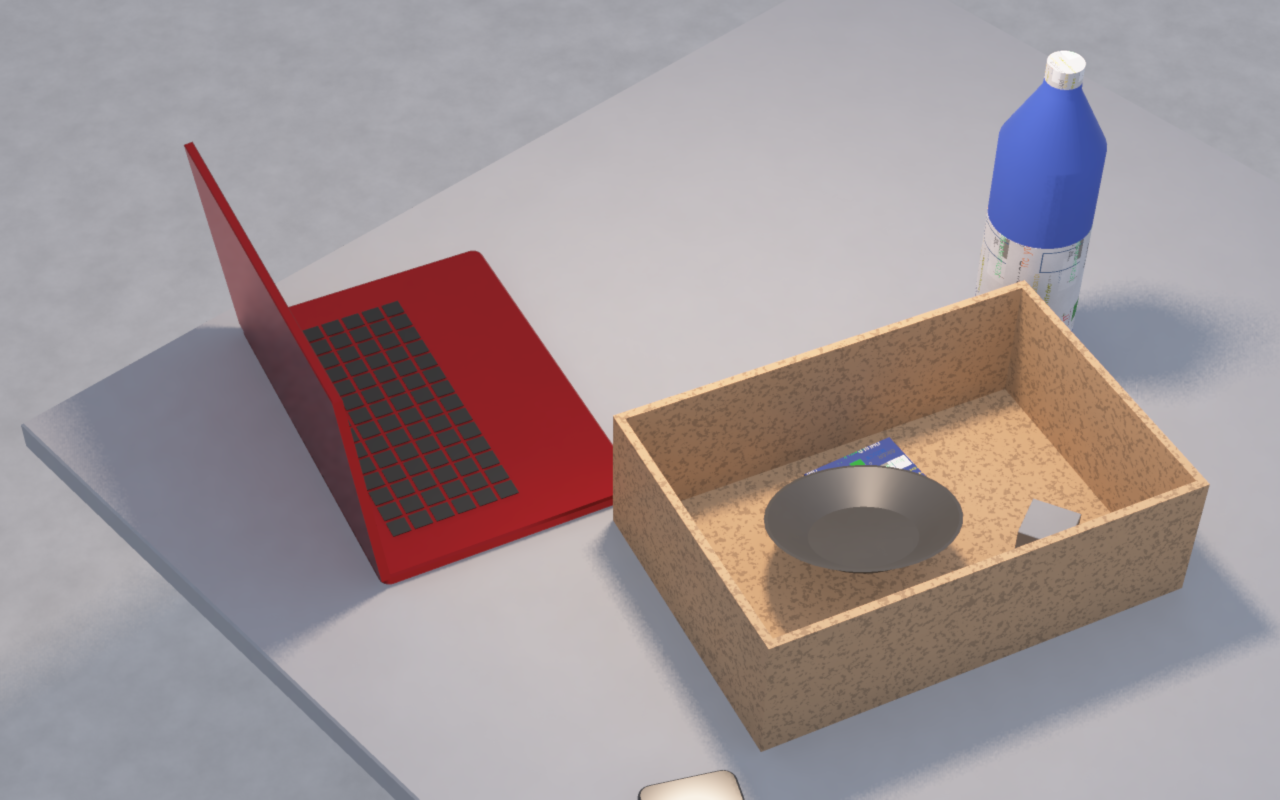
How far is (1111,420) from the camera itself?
5.922 feet

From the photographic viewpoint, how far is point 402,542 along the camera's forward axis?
180.8 centimetres

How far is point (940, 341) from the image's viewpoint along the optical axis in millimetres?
1872

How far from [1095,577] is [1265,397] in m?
0.33

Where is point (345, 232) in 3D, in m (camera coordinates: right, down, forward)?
(-0.412, -0.234, 3.147)

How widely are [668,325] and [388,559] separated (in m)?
0.37

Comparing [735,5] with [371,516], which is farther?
[735,5]

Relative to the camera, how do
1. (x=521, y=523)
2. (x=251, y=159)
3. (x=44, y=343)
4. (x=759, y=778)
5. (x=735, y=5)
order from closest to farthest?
(x=759, y=778) → (x=521, y=523) → (x=44, y=343) → (x=251, y=159) → (x=735, y=5)

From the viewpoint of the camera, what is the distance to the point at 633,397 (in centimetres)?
194.8

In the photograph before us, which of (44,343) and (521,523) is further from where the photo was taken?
(44,343)

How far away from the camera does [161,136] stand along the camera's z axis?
3.30 metres

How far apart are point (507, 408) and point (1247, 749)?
26.18 inches

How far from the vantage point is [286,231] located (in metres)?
3.15

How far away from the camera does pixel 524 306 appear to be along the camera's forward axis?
2031 millimetres

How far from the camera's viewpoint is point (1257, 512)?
185.7 centimetres

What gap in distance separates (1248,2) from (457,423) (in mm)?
2112

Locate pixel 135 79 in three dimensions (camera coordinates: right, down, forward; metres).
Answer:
(-0.762, -0.484, 3.400)
